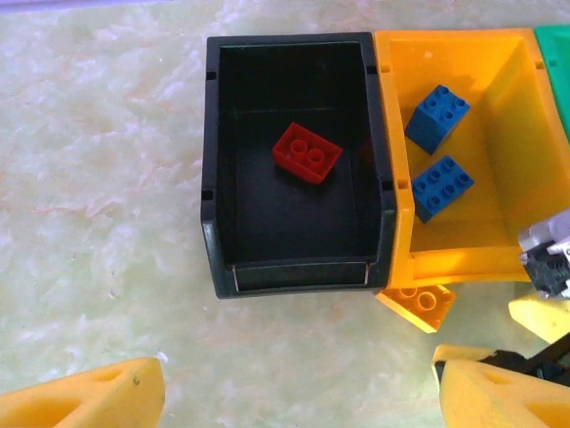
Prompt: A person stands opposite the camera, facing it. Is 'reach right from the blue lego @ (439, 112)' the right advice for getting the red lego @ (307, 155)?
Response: Yes.

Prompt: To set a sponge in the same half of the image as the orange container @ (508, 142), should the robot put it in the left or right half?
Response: Right.

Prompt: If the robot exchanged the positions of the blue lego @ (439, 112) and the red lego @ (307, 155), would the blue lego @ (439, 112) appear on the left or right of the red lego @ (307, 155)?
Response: Left.

